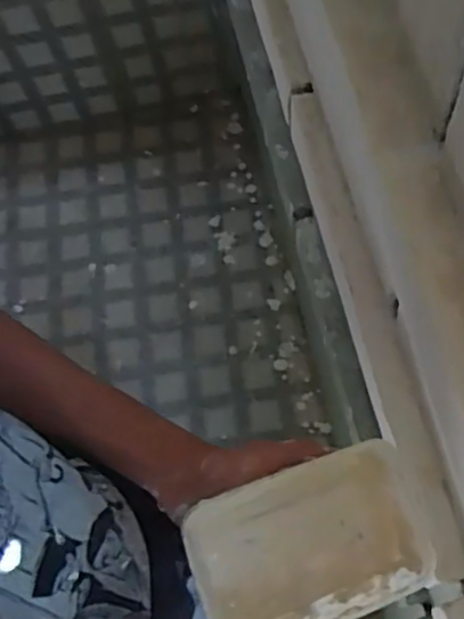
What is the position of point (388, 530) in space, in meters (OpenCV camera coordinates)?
(0.124, 0.176, 0.548)

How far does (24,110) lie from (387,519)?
1.53 m

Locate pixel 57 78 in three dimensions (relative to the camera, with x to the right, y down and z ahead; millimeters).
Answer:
(-403, -543, 1738)

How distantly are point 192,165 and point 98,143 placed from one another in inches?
9.66

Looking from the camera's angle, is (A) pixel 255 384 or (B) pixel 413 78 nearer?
(B) pixel 413 78

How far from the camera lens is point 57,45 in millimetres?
1633

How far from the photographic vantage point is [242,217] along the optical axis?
1.80 metres

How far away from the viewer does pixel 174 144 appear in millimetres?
1895

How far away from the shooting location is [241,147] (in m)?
1.83

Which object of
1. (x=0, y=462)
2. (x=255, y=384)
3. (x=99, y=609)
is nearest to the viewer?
(x=0, y=462)

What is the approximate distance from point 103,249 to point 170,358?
0.32 meters

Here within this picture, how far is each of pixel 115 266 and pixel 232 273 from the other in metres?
0.27

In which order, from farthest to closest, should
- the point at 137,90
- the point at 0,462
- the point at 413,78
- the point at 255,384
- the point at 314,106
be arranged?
the point at 137,90
the point at 255,384
the point at 314,106
the point at 413,78
the point at 0,462

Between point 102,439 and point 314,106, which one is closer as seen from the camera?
point 102,439

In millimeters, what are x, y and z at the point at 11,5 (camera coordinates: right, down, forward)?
(-441, -618, 1519)

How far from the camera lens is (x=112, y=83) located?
1757mm

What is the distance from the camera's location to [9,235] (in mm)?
1788

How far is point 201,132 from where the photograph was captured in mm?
1881

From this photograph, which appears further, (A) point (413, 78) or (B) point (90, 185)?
(B) point (90, 185)

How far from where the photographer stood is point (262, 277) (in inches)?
68.17

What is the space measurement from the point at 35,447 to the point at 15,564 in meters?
0.07

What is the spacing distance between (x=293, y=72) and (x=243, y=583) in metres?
0.65

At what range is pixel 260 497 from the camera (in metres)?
0.55
